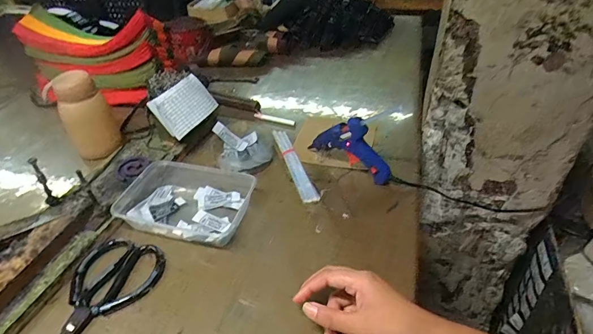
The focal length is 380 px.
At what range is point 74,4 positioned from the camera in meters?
1.115

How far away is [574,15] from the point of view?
1.369 feet

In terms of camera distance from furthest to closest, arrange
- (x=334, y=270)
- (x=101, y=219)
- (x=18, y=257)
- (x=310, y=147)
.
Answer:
(x=310, y=147) > (x=101, y=219) > (x=18, y=257) > (x=334, y=270)

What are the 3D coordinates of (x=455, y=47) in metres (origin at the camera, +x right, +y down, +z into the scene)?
(0.204, -0.154, 0.487)

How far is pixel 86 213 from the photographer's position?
0.506 m

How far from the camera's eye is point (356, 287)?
0.368 m

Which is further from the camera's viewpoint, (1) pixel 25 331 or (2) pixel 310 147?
(2) pixel 310 147

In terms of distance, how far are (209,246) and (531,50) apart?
46.2 cm

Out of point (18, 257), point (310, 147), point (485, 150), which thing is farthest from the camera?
point (310, 147)

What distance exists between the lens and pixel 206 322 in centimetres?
41.3

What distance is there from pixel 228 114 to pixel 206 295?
1.388ft

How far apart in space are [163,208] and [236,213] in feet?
0.350

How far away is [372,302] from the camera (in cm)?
35.7

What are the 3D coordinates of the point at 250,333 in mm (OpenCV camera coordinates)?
(-49, 177, 405)

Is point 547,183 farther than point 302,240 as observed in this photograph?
Yes

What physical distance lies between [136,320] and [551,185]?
59.1 cm

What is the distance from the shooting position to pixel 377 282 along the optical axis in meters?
0.366

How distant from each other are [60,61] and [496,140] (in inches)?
32.35

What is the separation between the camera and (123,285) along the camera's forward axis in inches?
17.62

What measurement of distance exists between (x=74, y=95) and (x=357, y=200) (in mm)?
477

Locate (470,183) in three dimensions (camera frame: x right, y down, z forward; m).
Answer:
(0.276, 0.026, 0.602)

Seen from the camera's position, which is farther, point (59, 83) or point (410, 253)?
point (59, 83)

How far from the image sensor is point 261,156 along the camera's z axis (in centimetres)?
61.9
